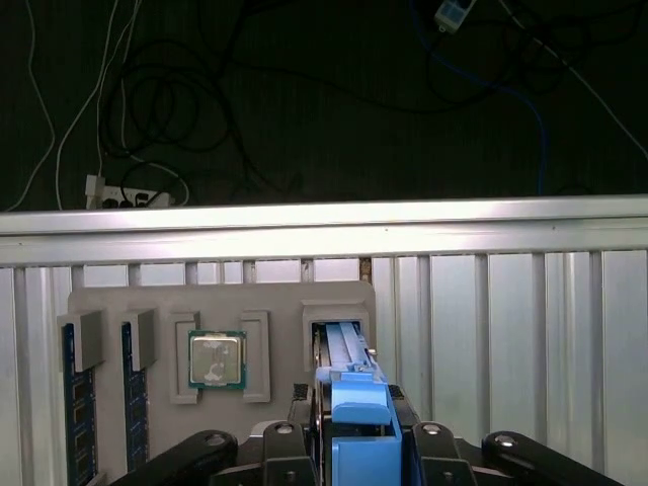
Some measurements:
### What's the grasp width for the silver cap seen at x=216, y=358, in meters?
Somewhere near 0.036 meters.

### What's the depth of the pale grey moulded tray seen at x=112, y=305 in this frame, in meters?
0.267 meters from the camera.

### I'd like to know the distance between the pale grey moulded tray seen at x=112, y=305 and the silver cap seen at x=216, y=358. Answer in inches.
Looks like 3.2 inches.

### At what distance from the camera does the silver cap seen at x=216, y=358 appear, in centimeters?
Around 25.5 centimeters.

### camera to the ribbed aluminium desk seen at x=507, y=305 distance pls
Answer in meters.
It's roughly 0.275 meters from the lens.

